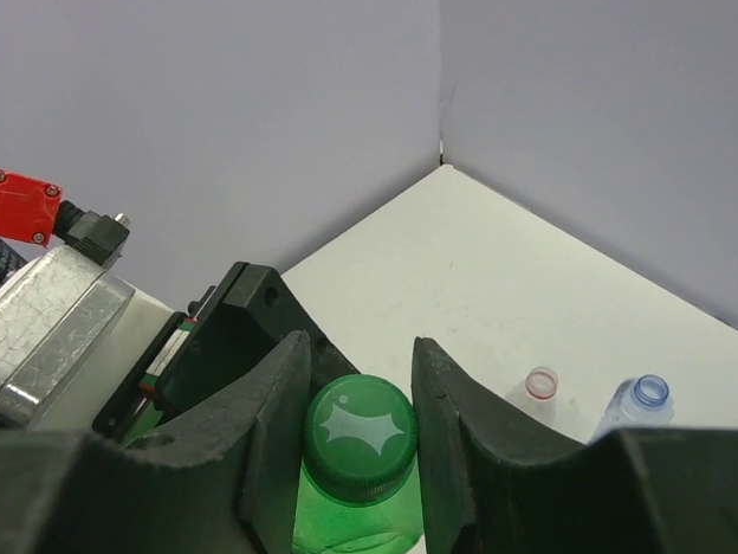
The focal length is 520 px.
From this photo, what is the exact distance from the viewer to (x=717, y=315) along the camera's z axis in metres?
0.742

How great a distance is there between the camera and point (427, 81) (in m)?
0.880

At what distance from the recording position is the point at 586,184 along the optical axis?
79.1 cm

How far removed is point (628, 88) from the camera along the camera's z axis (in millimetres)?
651

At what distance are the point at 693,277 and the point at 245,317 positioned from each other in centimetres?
75.3

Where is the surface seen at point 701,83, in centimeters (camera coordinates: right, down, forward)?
(38.1, -22.1, 58.0)

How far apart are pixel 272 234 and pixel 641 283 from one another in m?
0.588

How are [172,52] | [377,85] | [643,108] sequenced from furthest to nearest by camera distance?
[377,85] → [643,108] → [172,52]

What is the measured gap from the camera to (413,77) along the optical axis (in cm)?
85.2

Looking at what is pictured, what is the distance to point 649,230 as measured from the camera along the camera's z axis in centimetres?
74.9

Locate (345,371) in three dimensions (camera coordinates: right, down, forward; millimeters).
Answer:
(-10, 39, 216)

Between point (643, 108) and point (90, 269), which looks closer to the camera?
point (90, 269)

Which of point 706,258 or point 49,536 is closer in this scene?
point 49,536

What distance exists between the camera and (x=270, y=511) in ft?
0.293

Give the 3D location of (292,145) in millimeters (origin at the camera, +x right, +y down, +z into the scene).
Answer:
(-112, -195, 760)

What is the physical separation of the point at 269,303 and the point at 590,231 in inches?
29.80

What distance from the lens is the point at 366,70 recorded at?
2.550 feet

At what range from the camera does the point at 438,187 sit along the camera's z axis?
3.213 feet

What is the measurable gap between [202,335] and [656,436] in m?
0.172

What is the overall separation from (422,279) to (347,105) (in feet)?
0.984

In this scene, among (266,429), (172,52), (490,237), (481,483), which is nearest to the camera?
(481,483)

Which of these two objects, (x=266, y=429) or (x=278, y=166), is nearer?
(x=266, y=429)

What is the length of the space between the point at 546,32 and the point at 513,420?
74.0 centimetres
